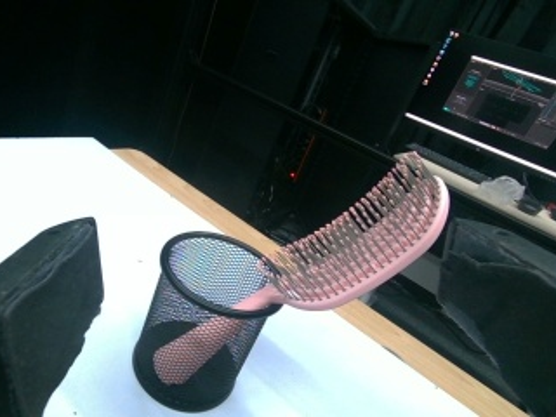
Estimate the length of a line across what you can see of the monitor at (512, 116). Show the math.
Real span ≈ 36.8 cm
Edges: (499, 157), (533, 51)
Span in the image = √((533 − 499)² + (157 − 51)²) = 111 px
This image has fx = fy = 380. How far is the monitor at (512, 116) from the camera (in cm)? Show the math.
Distance from the camera = focal length × real span ÷ span in the image = 380 × 36.8 ÷ 111 = 126.0 cm
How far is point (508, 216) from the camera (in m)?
0.935
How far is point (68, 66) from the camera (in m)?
1.243
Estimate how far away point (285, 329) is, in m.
0.381
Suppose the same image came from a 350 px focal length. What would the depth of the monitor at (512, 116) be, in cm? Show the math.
Distance from the camera = focal length × real span ÷ span in the image = 350 × 36.8 ÷ 111 = 116.0 cm
